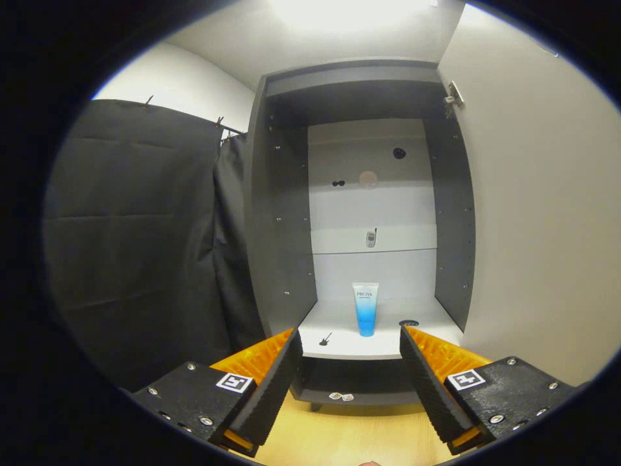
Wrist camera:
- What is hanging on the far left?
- It is a dark curtain.
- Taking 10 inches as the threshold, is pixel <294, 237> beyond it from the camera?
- yes
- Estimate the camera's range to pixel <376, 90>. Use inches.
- approximately 12.4 inches
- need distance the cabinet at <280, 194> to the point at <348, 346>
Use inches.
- approximately 14.2 inches
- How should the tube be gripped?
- Gently, around its middle, without squeezing hard.
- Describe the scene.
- A tall dark grey cabinet with a pale back stands open, with a blue and white tube and a few small items inside. A dark curtain hangs to the left, and the cabinet's door is open on the right. Two black and orange gripper fingers reach in from the bottom of the view.
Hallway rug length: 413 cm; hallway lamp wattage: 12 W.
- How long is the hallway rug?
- 413 cm
